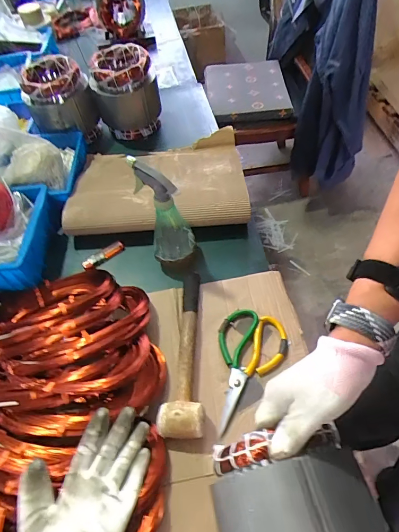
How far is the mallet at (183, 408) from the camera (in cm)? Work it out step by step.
Edges: (186, 276), (186, 439)
True size ≈ 24.6 cm
Apparent size = 439 − 276 = 163 px
Focal length ≈ 340 px
Distance from the camera = focal length × true size ÷ apparent size = 340 × 24.6 ÷ 163 = 51.3 cm
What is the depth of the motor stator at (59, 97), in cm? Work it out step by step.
Edges: (57, 54), (57, 132)
True size ≈ 18.0 cm
Apparent size = 132 − 54 = 78 px
Distance from the camera = focal length × true size ÷ apparent size = 340 × 18.0 ÷ 78 = 78.5 cm
